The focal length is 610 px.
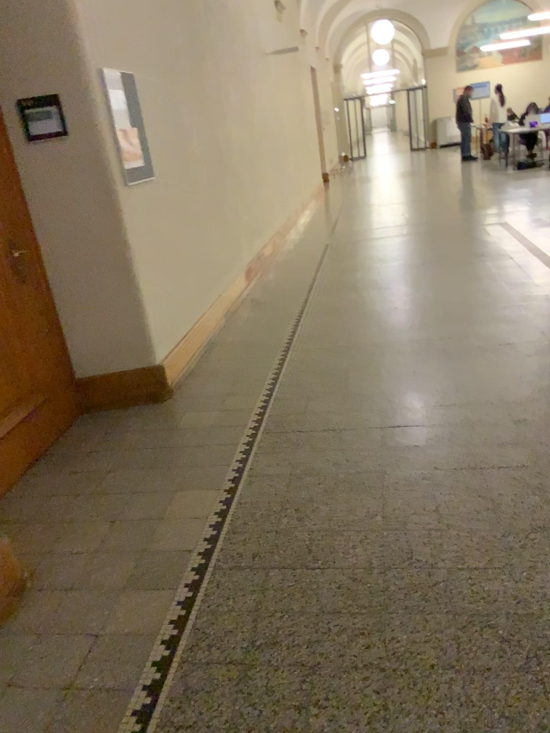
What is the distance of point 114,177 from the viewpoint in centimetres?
326

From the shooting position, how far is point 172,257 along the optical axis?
13.5 ft

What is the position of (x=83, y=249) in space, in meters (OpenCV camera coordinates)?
(-1.05, -0.60, 3.34)

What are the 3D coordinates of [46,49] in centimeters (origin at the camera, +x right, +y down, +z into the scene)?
(-113, -154, 300)

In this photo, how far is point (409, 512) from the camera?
2273 mm

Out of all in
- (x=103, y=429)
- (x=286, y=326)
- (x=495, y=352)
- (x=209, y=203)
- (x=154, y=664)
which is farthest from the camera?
(x=209, y=203)

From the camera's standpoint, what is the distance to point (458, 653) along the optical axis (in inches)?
65.1

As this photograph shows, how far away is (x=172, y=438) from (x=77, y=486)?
54cm

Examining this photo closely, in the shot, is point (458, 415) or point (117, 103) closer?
point (458, 415)

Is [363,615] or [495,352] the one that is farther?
[495,352]

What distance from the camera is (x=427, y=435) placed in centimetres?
279

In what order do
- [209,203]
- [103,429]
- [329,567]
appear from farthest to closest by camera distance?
[209,203]
[103,429]
[329,567]

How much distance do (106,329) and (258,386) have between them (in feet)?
3.10

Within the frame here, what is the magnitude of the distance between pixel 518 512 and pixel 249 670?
111cm

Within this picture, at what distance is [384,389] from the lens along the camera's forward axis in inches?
131

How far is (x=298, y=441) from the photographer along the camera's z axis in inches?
115

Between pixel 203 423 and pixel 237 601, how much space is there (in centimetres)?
138

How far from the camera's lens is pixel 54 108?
309cm

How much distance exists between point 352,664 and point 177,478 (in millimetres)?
1303

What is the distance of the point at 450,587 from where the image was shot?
74.2 inches

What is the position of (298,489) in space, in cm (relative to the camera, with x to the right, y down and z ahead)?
(10, 55, 254)

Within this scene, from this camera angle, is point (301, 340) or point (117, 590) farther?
point (301, 340)

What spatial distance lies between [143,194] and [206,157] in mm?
1473
